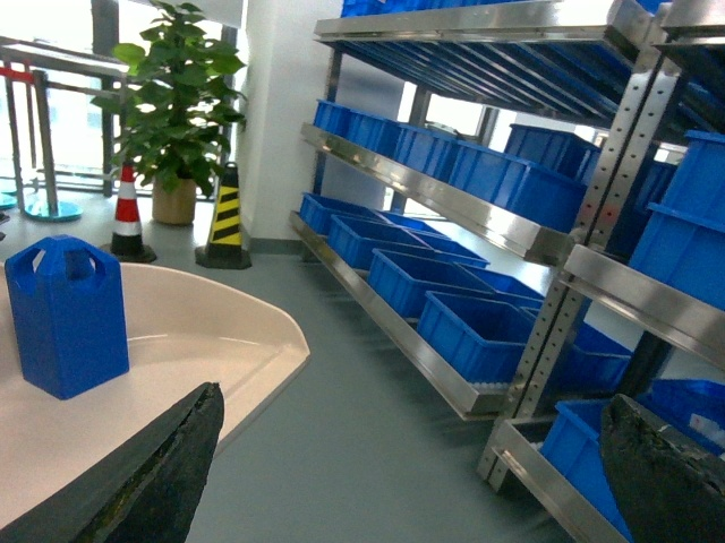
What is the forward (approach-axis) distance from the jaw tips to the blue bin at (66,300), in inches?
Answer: 5.5 in
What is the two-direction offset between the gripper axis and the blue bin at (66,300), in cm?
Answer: 18.5 cm left / 6.9 cm down
